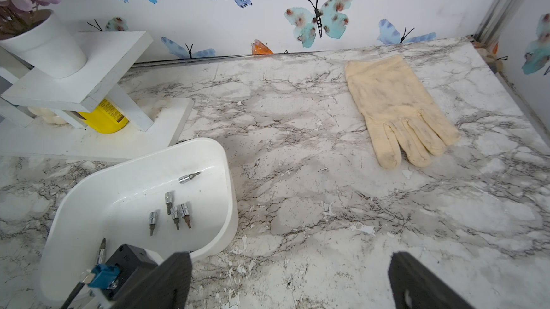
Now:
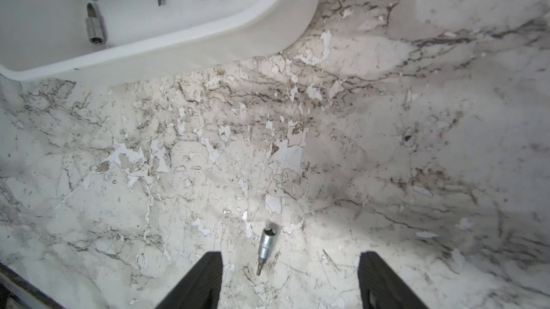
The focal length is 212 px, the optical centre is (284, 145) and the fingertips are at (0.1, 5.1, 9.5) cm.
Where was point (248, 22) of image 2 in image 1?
[214, 244]
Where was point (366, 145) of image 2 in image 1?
[271, 293]
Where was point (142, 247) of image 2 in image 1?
out of view
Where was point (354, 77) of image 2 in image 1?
[260, 256]
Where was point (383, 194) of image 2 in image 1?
out of view
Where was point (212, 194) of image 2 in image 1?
out of view
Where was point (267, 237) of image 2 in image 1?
out of view
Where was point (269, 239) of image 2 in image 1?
out of view
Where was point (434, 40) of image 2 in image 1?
[289, 233]
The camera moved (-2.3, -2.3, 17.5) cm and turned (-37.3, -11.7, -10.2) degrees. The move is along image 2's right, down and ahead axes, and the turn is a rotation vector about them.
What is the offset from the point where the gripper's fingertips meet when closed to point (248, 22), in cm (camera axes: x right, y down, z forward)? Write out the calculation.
Same point in image 1: (214, 244)
Lens distortion: small, but non-square pixels can throw off triangulation
Estimated depth: about 9.3 cm
Right of the camera: about -1.6 cm
Down from the camera: about -5.1 cm
Offset = (right, down, depth) - fingertips = (-1.6, -5.1, 9.3) - (0.1, 5.1, 9.5) = (-1.7, -10.2, -0.2) cm
Between the fingers? no
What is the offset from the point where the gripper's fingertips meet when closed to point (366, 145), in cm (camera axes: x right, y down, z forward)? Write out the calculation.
Same point in image 1: (271, 293)
Lens distortion: small
Without the rotation = (271, 293) rotated by (37.3, 11.7, 10.2) degrees = (304, 136)
Disparity in x = 304 - 366 = -62 px
Pixels from centre = 304 - 284 = 20 px
Depth = (focal length * move right - pixels from centre * move ahead) / disparity = (212 * (-2.3) - 20 * 17.5) / (-62) = (-487.6 - 350) / (-62) = -837.6 / (-62) = 13.5 cm
Right of the camera = (x - centre x) * depth / focal length = (366 - 284) * 13.5 / 212 = 5.2 cm
Down from the camera = (y - centre y) * depth / focal length = (145 - 145) * 13.5 / 212 = 0.0 cm
Offset = (right, down, depth) - fingertips = (5.2, 0.0, 13.5) - (0.1, 5.1, 9.5) = (5.1, -5.1, 4.0) cm
Between the fingers? no
